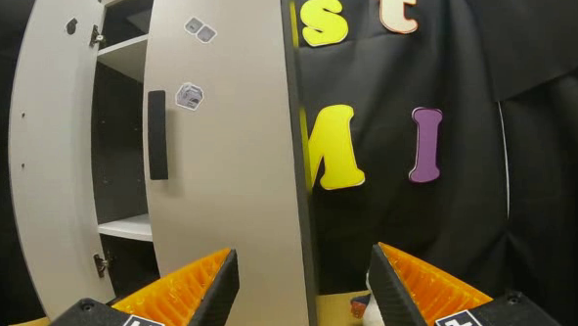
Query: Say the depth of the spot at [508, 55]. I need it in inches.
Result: 31.4 inches
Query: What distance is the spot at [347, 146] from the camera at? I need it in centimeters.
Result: 98.1 centimeters
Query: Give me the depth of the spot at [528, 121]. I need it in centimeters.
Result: 78.9 centimeters
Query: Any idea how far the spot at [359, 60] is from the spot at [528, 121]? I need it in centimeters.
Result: 70.2 centimeters
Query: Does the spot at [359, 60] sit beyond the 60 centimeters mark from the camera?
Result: yes
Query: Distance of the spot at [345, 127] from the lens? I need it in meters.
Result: 0.978 meters
